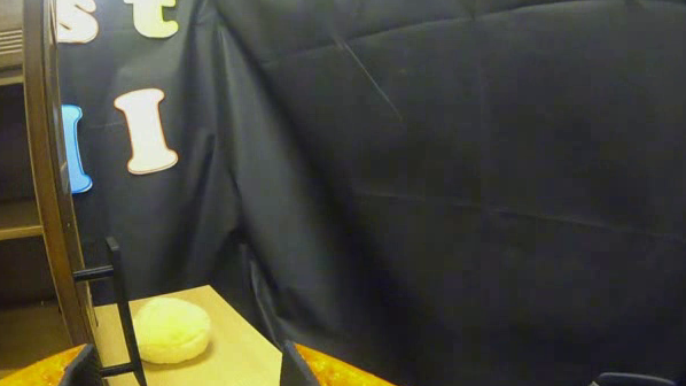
**Question:** Need depth of the spot at x=63, y=32 from the camera. Answer in inches.
**Answer:** 33.5 inches.

**Question:** Distance from the spot at x=344, y=324 to the spot at x=162, y=126? Answer in inches.
**Answer:** 36.3 inches.

**Question:** From the camera, how far is the spot at x=344, y=324? Answer in inches.
**Answer:** 38.4 inches.

**Question:** What distance separates the spot at x=238, y=367 from the spot at x=63, y=32? Answer in inches.
**Answer:** 48.7 inches.

**Question:** Which is the far one, the spot at x=320, y=147 or the spot at x=288, y=315?
**Answer:** The spot at x=288, y=315.

**Question:** distance from camera to the spot at x=162, y=126? Answer in inches.
**Answer:** 44.1 inches.

